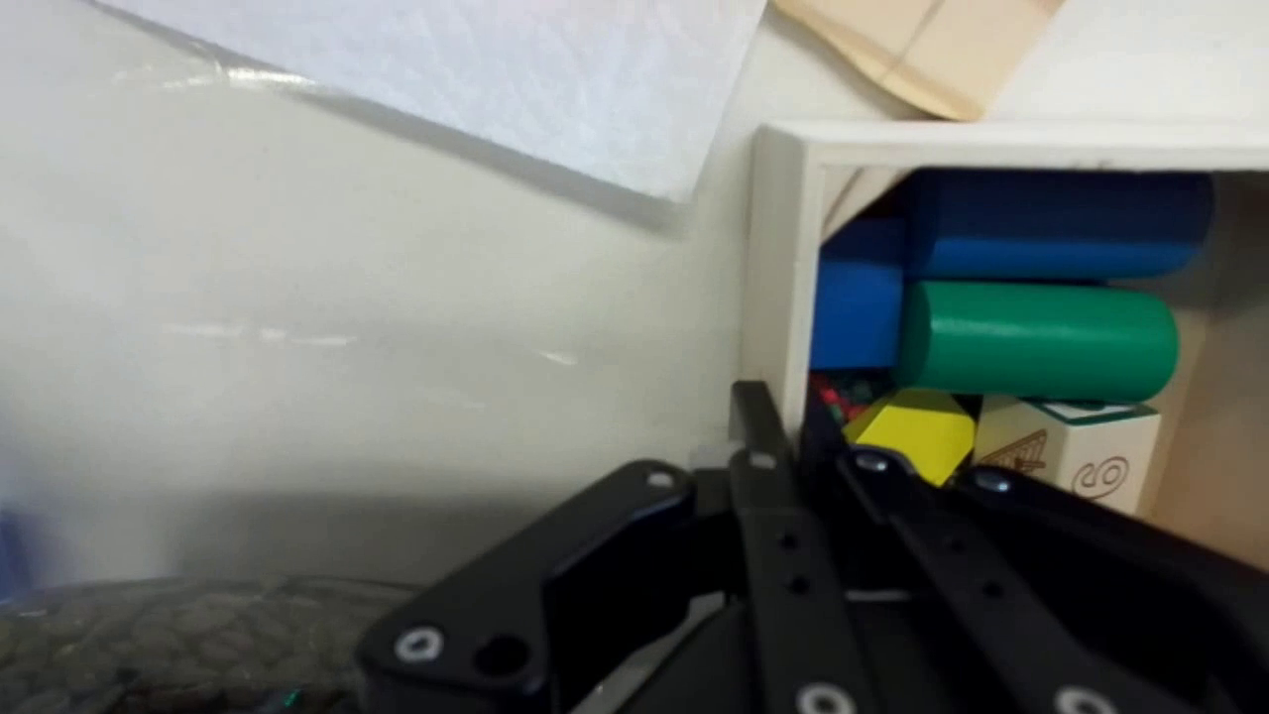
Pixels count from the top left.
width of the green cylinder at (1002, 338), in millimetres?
roughly 25 millimetres
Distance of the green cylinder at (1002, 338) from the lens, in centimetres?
roughly 16.2 centimetres
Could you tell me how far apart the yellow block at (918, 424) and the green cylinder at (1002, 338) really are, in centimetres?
roughly 3.2 centimetres
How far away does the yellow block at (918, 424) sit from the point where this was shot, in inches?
roughly 7.2 inches
